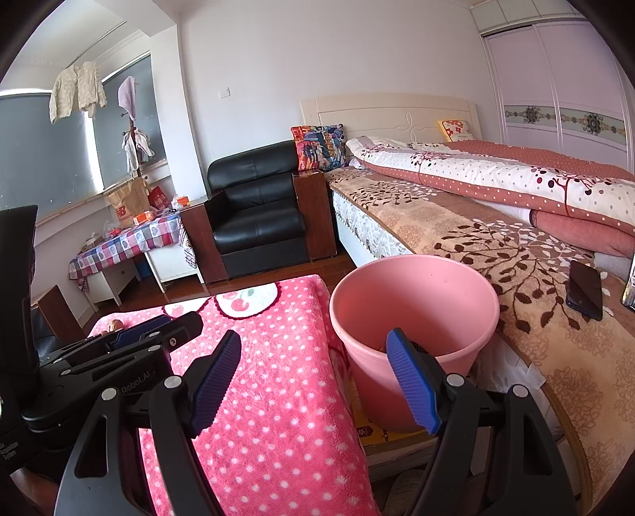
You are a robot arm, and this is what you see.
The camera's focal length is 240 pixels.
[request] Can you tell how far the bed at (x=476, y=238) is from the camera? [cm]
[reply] 40.9 centimeters
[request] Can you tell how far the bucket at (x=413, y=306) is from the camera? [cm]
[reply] 39.8 centimeters
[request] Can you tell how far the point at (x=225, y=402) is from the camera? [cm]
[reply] 23.3 centimeters
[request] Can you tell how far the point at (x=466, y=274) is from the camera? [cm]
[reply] 31.6 centimeters
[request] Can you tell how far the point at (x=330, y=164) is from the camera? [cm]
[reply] 165.9 centimeters
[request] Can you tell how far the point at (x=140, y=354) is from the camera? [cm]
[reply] 8.3 centimeters
